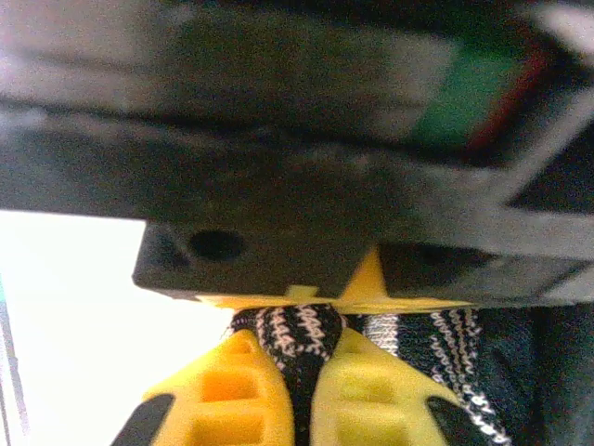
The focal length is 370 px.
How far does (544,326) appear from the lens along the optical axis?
104 mm

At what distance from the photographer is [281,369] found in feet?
0.24

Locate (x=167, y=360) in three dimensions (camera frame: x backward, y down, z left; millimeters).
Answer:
(-135, 51, 48)

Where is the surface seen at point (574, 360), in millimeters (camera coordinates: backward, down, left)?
(-97, 37, -75)

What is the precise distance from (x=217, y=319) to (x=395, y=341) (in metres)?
0.07

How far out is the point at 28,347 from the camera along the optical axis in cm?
15.9

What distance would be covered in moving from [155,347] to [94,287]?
0.05 m

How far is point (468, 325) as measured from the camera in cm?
11.0

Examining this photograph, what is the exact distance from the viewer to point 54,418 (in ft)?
0.46

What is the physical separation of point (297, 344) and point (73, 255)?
0.15m

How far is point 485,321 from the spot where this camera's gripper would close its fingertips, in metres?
0.06

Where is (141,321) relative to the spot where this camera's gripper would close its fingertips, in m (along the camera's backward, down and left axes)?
(-0.053, 0.006, 0.064)

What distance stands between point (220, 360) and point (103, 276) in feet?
0.38

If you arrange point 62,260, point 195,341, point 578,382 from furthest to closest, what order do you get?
1. point 62,260
2. point 195,341
3. point 578,382

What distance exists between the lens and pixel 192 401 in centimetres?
6.1

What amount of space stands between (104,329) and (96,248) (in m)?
0.04

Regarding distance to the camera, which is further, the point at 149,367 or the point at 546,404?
the point at 149,367

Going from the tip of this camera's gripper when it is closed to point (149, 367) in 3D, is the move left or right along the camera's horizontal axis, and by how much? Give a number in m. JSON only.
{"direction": "left", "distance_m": 0.056}

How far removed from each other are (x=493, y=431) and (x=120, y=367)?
12.9 cm

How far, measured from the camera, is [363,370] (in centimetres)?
7.1

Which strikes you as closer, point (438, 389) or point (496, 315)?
point (438, 389)

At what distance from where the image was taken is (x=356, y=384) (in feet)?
0.23

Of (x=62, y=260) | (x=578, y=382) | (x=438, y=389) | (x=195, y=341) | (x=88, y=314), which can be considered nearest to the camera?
(x=438, y=389)

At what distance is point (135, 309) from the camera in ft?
0.49

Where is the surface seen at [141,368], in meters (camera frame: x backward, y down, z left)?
(-0.137, 0.055, 0.058)

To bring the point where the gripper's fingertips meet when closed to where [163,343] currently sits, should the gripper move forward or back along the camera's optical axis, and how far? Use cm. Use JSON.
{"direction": "forward", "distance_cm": 4.5}

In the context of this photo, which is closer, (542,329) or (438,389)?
(438,389)
